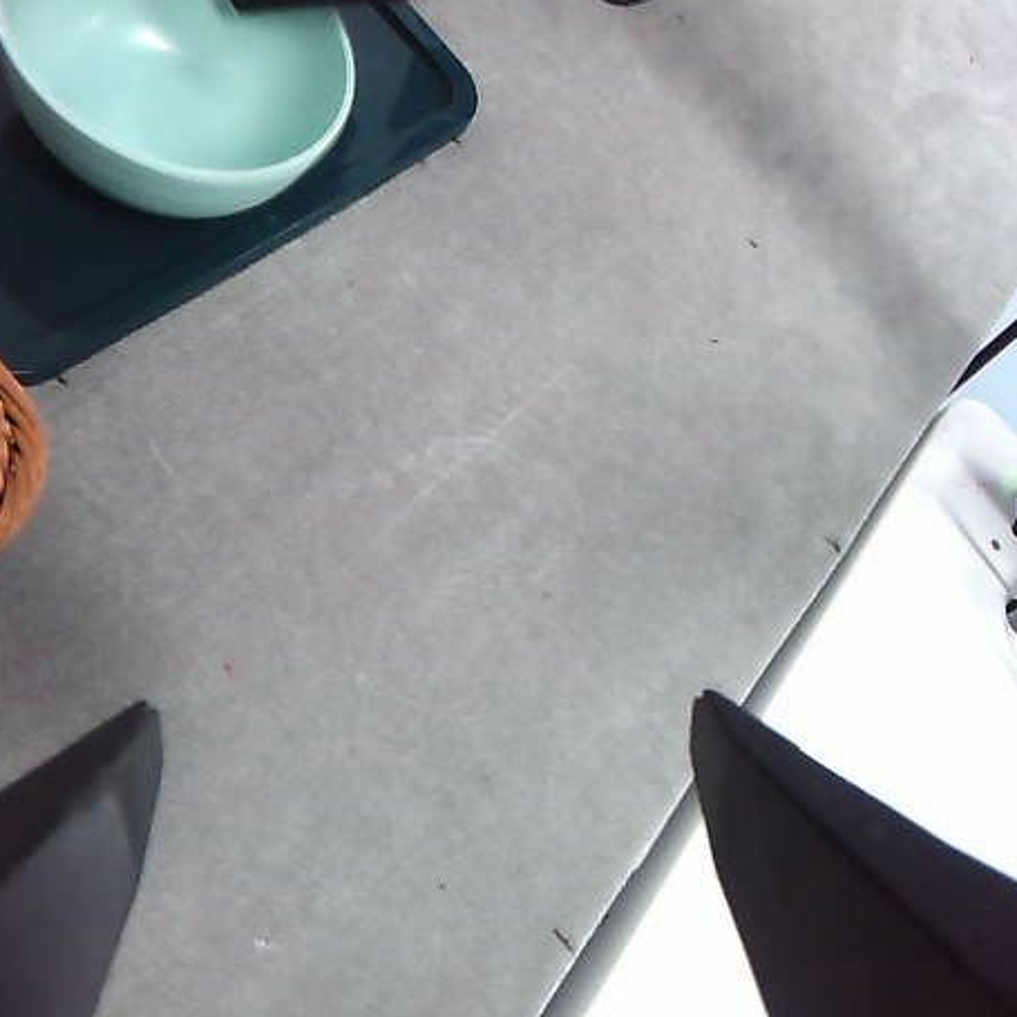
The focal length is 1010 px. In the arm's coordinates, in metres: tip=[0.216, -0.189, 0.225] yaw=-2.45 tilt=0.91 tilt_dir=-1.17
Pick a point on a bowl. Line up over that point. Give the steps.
Bowl: at (168, 77)
Where the gripper would land: (191, 910)
Gap right in the image ~ -0.044 m
Gap up in the image ~ 0.298 m
Image right, in the arm's axes = (cos(yaw), sin(yaw)) = (cos(-2.45), sin(-2.45)) = (-0.770, -0.638)
Image up, in the arm's axes = (-sin(yaw), cos(yaw)) = (0.638, -0.770)
Move = gap right * image right + gap up * image up = -0.044 * (-0.770, -0.638) + 0.298 * (0.638, -0.770) = (0.224, -0.201) m
Goal = tip + move = (0.216, -0.189) + (0.224, -0.201) = (0.440, -0.390) m
Distance to move = sqrt(0.224**2 + (-0.201)**2) = 0.301 m
Lined up to begin with (within 0.02 m)? 0.301 >= 0.02, so no
